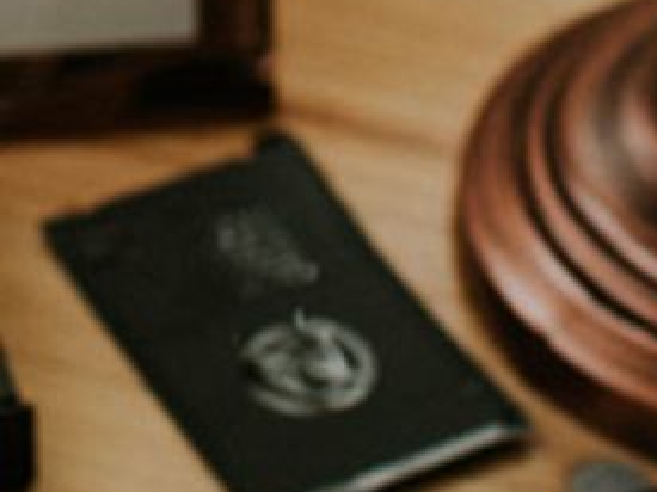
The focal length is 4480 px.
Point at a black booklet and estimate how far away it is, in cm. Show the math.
Pixel: (278, 335)
Edge pixels: (108, 201), (447, 464)
Size in pixels = sqrt((447 - 108)**2 + (464 - 201)**2) = 429 px
Real size ~ 7.8 cm
Depth = focal length * real size / size in pixels = 4480 * 7.8 / 429 = 81.5 cm
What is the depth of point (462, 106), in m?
0.888
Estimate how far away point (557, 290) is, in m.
0.827
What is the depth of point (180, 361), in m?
0.810
